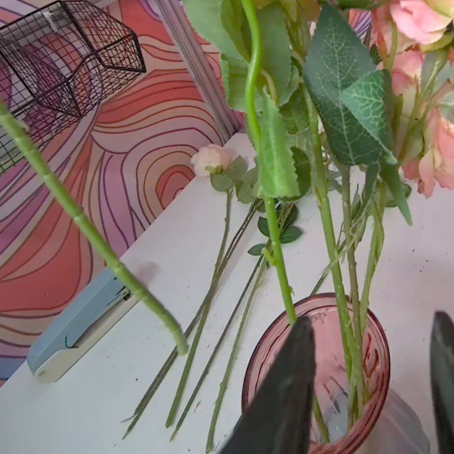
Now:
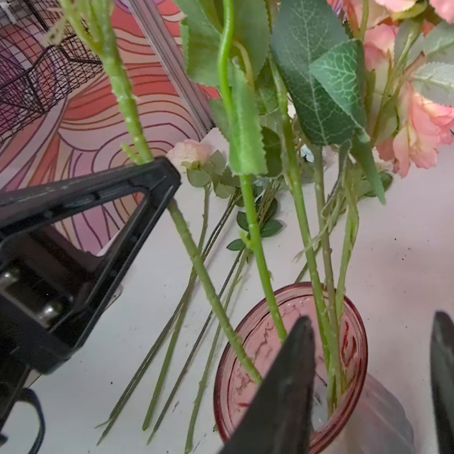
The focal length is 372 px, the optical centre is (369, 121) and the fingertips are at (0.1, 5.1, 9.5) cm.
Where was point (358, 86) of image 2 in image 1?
[385, 112]
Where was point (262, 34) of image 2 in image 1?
[285, 60]
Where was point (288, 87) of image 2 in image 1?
[318, 110]
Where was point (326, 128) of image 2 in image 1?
[354, 149]
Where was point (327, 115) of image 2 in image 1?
[355, 138]
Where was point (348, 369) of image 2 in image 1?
[370, 380]
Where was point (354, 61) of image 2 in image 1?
[382, 89]
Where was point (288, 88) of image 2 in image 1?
[319, 111]
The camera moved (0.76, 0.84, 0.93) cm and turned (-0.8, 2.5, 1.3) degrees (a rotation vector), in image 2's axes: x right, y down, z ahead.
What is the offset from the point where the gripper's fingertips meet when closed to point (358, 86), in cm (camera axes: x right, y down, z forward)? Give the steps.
In image 1: (385, 112)
Lens distortion: small
Without the rotation = (385, 112) rotated by (0.8, -2.5, -1.3) degrees = (368, 107)
Disparity in y = 107 - 86 = 21 px
Pixels from centre = 107 - 121 = -14 px
Depth = (focal length * move down - pixels from centre * move ahead) / disparity = (372 * 0.84 - (-14) * 0.93) / 21 = (312.48 - (-13.02)) / 21 = 325.5 / 21 = 15.5 cm
Right of the camera = (x - centre x) * depth / focal length = (358 - 369) * 15.5 / 372 = -0.5 cm
Down from the camera = (y - centre y) * depth / focal length = (86 - 121) * 15.5 / 372 = -1.5 cm
Offset = (right, down, depth) - fingertips = (-0.5, -1.5, 15.5) - (0.1, 5.1, 9.5) = (-0.6, -6.6, 6.0) cm
Between the fingers? no
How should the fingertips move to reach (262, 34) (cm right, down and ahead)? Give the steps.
In image 1: (285, 60)
Lens distortion: small, but non-square pixels can throw off triangulation
Depth by eye: about 15.5 cm
Right of the camera: about -4.4 cm
Down from the camera: about -3.4 cm
Offset = (right, down, depth) - fingertips = (-4.4, -3.4, 15.5) - (0.1, 5.1, 9.5) = (-4.5, -8.5, 6.0) cm
Between the fingers? no
